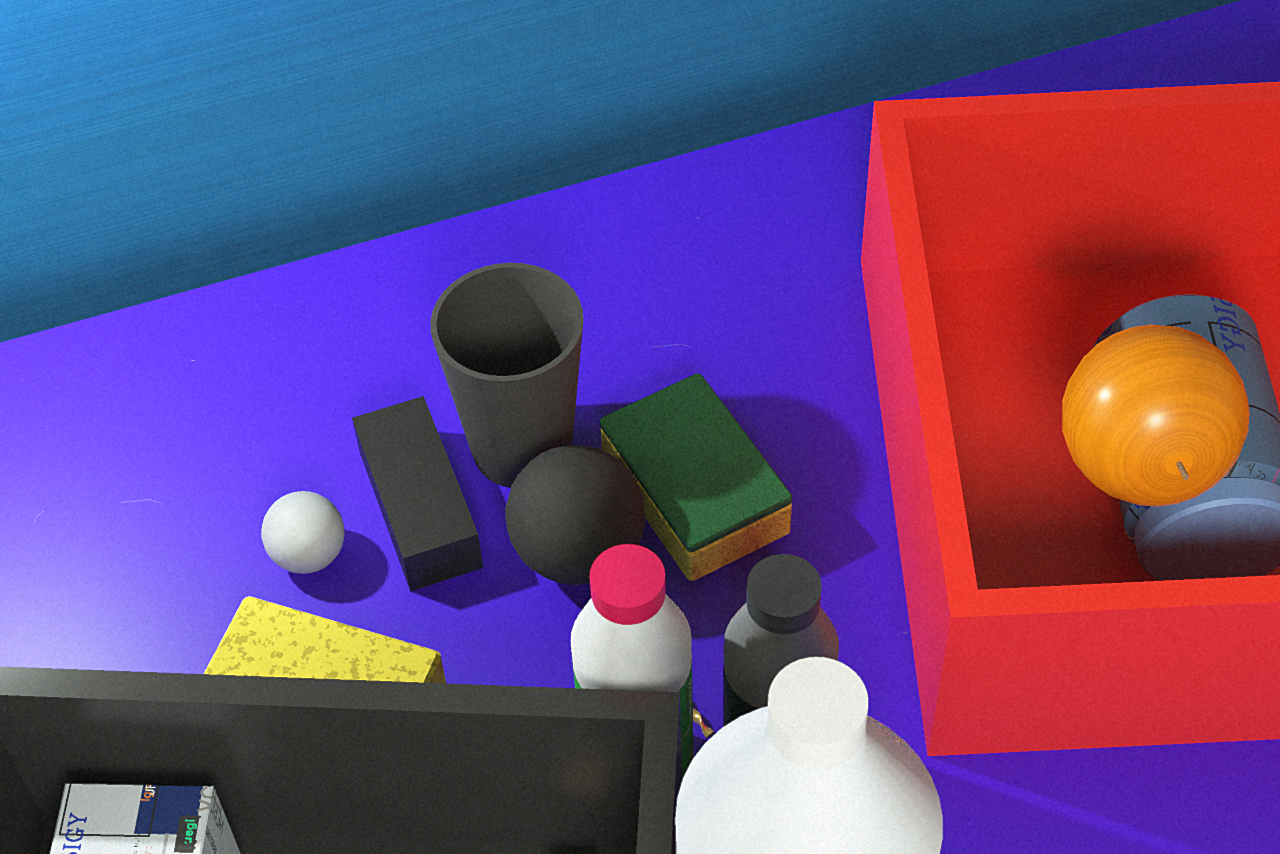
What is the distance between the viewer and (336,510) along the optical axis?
3.402 feet

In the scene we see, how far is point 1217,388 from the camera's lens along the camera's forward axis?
3.003 feet

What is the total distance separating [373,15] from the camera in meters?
1.24

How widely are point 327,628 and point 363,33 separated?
0.41 metres

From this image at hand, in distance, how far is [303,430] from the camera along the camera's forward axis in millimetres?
1102

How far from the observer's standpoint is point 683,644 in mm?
883

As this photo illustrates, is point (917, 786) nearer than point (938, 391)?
Yes

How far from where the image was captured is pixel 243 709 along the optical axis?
0.87 meters

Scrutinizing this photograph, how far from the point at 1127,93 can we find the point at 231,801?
54.7 centimetres

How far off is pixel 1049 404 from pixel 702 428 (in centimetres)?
18.3

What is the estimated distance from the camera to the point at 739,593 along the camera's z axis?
1.03 meters

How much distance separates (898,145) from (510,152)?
380 millimetres

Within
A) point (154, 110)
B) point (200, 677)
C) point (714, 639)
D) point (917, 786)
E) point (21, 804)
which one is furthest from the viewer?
point (154, 110)

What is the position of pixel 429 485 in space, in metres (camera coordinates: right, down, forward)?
(-0.102, 0.028, 1.042)

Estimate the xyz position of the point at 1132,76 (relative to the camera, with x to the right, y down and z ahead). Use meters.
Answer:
(0.284, -0.202, 1.238)

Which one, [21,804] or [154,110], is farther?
[154,110]

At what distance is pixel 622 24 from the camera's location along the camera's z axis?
1309 millimetres
